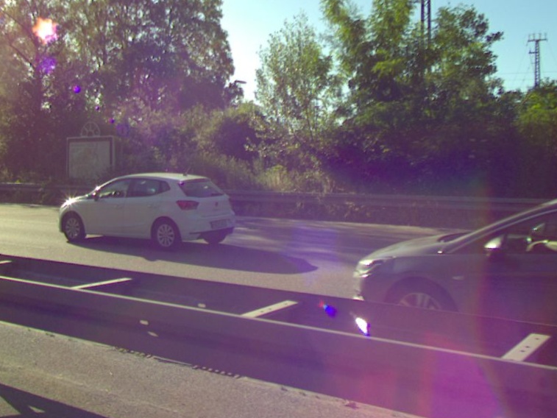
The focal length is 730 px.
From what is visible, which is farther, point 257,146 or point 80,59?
point 80,59

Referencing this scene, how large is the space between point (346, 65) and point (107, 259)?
12522 mm

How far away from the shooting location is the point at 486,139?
798 inches

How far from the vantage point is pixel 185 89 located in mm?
42586

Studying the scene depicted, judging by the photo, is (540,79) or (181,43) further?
(181,43)

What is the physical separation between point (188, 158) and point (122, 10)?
19903 millimetres

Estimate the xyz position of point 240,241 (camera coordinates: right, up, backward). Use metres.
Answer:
(-0.69, -0.56, -13.06)

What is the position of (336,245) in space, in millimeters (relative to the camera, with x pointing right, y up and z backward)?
(1107, -683, -15165)

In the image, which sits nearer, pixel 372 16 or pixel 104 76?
pixel 372 16

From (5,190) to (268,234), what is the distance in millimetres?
18875

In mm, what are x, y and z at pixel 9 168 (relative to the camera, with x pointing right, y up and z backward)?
(-11867, 1653, -31184)

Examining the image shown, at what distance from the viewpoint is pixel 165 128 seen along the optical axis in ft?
104

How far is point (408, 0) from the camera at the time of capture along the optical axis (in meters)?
21.8

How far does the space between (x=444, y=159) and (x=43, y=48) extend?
20757mm

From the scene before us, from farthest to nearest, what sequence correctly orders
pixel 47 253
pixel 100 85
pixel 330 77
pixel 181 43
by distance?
pixel 181 43 > pixel 100 85 > pixel 330 77 > pixel 47 253

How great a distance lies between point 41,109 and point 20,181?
13.6ft

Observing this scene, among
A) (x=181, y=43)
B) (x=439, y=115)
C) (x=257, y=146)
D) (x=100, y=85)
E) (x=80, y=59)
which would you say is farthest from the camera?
(x=181, y=43)

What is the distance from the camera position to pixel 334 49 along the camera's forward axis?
24969 millimetres

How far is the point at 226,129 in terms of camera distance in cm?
2707

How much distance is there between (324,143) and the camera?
2312cm

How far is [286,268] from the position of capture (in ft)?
39.8

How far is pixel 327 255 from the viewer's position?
13580mm

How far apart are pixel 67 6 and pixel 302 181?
1649 centimetres
